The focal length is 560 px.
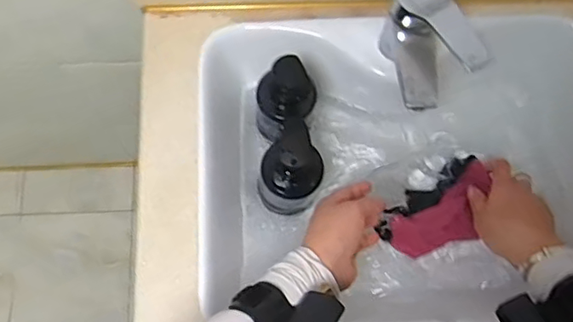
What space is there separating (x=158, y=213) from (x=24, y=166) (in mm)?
959

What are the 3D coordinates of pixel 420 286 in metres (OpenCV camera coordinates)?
(0.159, 0.150, 0.669)

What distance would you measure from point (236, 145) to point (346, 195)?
0.565 ft

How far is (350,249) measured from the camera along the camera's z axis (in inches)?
20.48

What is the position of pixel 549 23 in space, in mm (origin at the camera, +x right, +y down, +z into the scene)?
(319, -167, 684)

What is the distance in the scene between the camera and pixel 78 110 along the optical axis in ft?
4.822

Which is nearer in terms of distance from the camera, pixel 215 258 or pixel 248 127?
pixel 215 258

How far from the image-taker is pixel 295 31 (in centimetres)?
68.8

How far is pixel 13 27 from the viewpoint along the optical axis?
129.1cm

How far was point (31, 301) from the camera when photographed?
146.8 cm

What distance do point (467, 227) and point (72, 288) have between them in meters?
1.155

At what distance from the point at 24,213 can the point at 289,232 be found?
110.1 cm

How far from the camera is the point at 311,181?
61.4 centimetres

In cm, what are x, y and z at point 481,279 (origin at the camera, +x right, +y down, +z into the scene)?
(22.9, 14.0, 66.0)

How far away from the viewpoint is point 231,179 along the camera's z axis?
2.211 feet

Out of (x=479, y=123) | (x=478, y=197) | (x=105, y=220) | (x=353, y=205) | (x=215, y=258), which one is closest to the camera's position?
(x=353, y=205)

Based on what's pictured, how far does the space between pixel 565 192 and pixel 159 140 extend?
52.8cm

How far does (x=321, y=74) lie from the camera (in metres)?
0.723

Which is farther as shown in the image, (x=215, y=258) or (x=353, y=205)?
(x=215, y=258)

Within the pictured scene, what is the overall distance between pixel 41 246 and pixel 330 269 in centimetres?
123.3

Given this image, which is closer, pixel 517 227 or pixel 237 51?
pixel 517 227

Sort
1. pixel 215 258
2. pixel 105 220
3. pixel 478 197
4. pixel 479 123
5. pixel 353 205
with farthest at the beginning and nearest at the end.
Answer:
1. pixel 105 220
2. pixel 479 123
3. pixel 478 197
4. pixel 215 258
5. pixel 353 205

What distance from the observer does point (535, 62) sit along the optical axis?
0.712m
